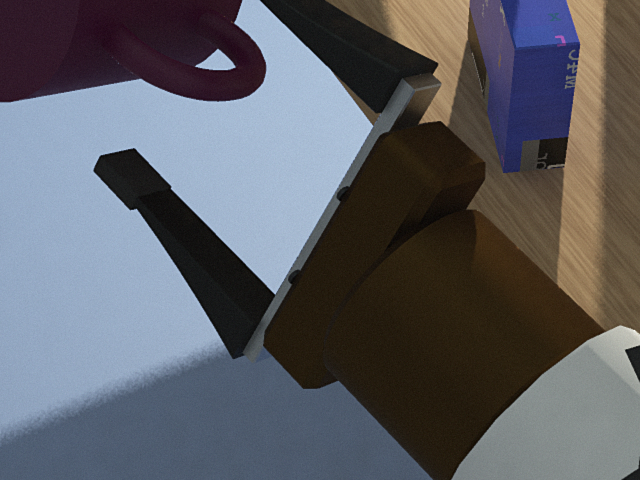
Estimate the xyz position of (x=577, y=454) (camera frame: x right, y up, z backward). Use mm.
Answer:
(68, -56, -498)

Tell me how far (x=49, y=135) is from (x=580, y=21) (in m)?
0.990

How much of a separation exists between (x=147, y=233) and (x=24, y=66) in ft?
3.772

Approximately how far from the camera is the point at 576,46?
79.2 centimetres

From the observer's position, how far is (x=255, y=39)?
1913 mm

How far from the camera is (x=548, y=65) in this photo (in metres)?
0.799

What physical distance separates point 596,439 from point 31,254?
127.1 centimetres

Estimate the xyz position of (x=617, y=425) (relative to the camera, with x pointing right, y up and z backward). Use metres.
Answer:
(0.079, -0.049, -0.500)

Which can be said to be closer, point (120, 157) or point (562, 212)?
point (120, 157)

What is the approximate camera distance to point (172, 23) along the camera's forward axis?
0.611m

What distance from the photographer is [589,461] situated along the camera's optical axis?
1.631 feet

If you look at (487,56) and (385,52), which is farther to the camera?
(487,56)

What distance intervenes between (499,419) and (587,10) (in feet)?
1.473

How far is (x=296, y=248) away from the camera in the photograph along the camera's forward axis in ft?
5.663

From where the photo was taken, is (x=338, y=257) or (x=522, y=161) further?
(x=522, y=161)

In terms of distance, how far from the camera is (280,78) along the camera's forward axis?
1.875 meters

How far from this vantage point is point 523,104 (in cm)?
81.4
